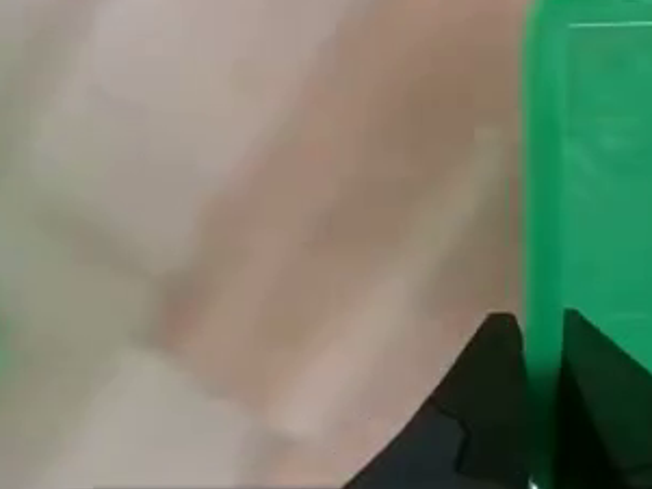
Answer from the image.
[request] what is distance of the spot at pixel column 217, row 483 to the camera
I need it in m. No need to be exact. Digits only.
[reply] 0.17
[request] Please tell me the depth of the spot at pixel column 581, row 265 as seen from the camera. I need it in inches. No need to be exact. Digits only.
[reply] 6
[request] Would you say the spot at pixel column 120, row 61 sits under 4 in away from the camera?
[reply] No
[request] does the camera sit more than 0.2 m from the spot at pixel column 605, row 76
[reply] No
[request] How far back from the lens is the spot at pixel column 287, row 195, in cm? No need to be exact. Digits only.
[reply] 15
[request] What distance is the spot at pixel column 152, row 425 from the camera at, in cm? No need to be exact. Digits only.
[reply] 17
